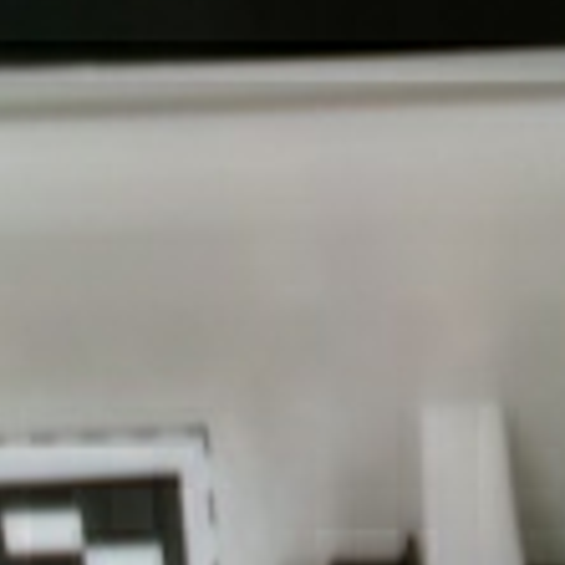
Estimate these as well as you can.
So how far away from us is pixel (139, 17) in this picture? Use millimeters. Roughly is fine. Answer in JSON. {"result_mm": 130}
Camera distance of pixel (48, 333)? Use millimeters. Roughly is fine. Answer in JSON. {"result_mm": 111}
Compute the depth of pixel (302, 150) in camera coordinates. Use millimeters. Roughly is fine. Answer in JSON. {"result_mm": 100}
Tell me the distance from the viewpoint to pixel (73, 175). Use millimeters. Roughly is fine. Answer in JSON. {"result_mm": 105}
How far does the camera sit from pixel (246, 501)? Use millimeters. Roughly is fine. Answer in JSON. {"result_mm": 115}
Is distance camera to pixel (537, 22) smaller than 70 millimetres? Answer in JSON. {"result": false}
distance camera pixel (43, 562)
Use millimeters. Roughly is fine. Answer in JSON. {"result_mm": 121}
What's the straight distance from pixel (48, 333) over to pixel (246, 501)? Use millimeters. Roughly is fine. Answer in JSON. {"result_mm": 29}
